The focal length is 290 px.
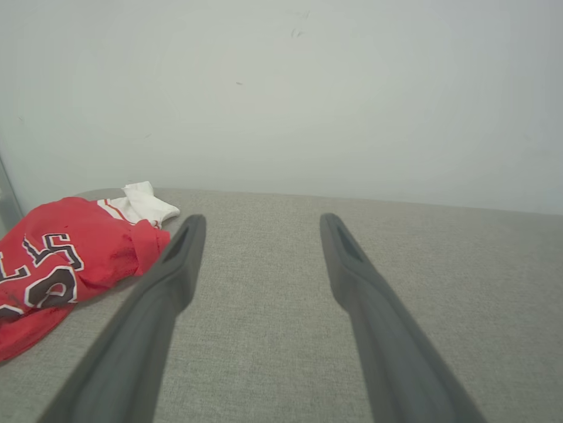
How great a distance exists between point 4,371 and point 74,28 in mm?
620

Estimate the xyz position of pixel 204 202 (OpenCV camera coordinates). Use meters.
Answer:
(-0.125, -0.015, 0.454)

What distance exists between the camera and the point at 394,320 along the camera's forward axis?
6.5cm

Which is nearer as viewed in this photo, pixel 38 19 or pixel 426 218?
pixel 426 218

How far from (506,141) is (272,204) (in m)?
0.527

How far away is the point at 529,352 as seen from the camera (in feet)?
0.795

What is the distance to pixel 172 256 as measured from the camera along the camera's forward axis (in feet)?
0.280

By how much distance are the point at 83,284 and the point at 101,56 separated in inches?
20.75

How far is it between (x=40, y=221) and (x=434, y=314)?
1.376 feet

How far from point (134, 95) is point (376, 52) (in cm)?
50.1

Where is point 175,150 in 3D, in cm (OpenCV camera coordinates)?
(-24.7, -14.0, 64.7)

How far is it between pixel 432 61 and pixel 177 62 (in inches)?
19.59

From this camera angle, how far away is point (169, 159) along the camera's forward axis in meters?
0.658

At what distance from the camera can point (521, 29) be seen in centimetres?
50.4

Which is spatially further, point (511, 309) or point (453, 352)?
point (511, 309)

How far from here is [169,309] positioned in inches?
2.90

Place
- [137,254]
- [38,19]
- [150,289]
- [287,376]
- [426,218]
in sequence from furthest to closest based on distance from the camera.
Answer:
[38,19], [426,218], [137,254], [287,376], [150,289]

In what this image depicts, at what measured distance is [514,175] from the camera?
636 mm

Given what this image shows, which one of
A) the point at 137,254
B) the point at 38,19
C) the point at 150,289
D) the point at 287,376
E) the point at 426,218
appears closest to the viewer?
the point at 150,289

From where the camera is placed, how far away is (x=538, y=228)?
1.429 ft

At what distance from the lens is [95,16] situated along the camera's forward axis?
51.9 centimetres

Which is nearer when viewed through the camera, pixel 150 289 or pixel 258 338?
pixel 150 289

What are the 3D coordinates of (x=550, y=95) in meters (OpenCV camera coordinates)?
(0.533, -0.230, 0.554)
